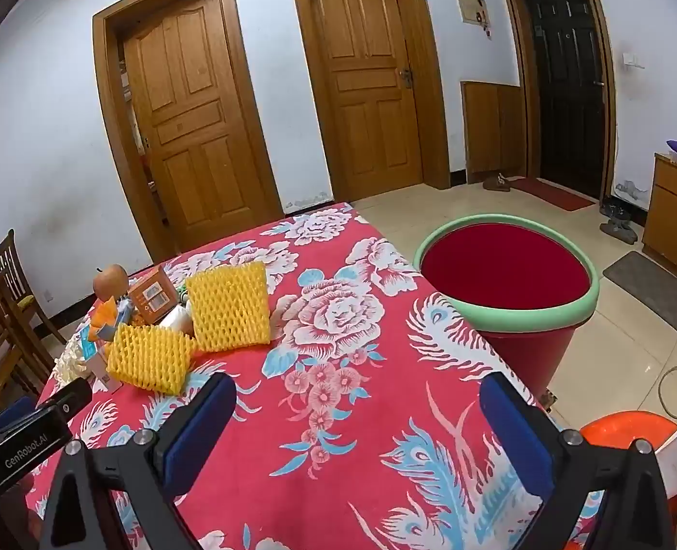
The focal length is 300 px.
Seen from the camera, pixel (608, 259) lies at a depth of 41.2 in.
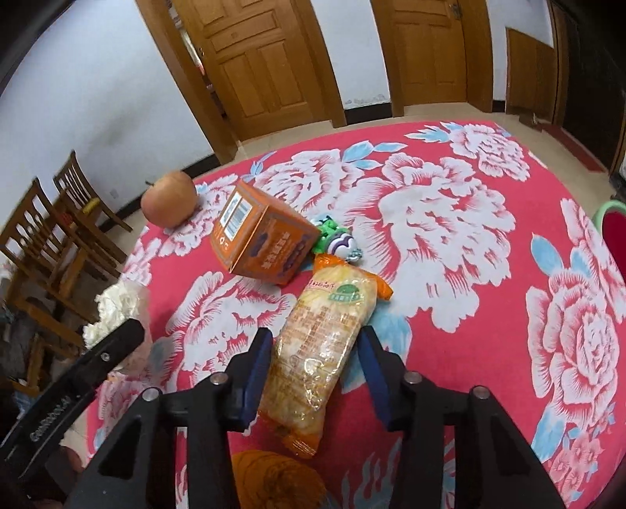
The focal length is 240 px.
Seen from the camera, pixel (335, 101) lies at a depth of 52.7 in.
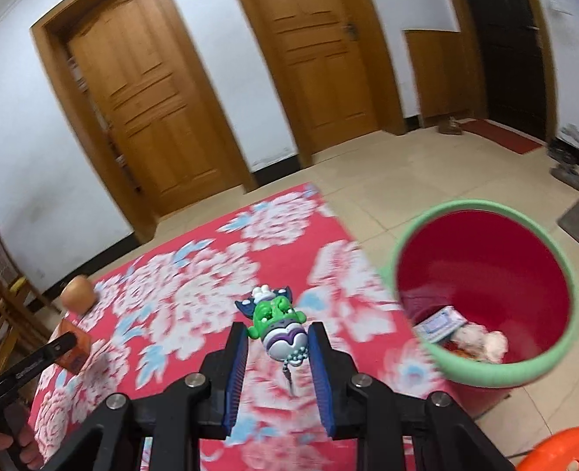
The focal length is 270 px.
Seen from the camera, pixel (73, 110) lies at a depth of 47.2 in.
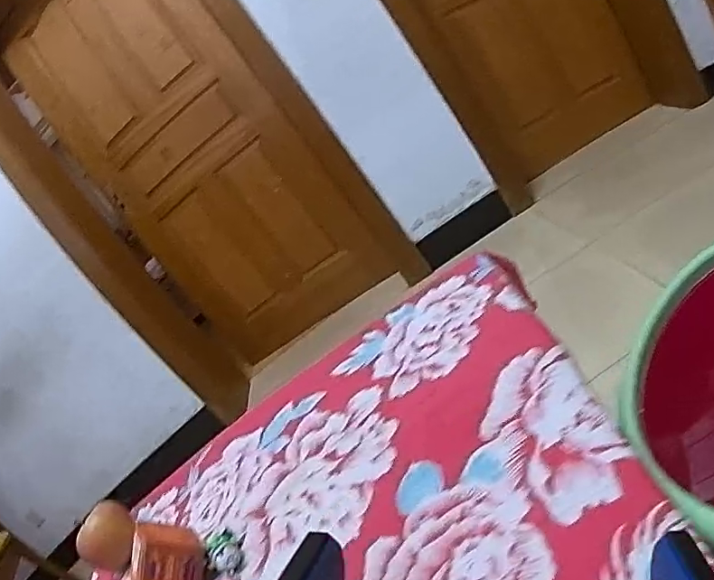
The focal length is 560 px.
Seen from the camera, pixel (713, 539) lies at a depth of 6.7 in.
